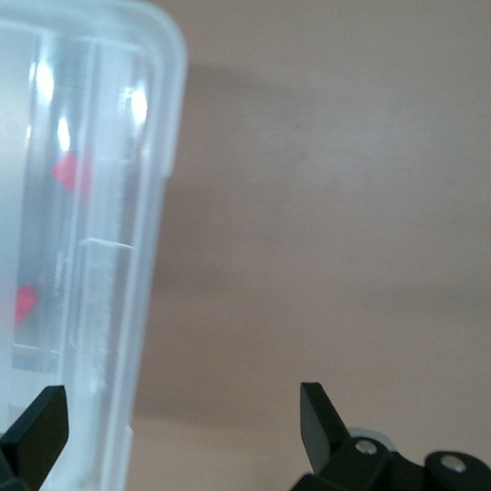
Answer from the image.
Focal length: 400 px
**Question:** Find the box and give the pixel.
**Answer:** x=155, y=204

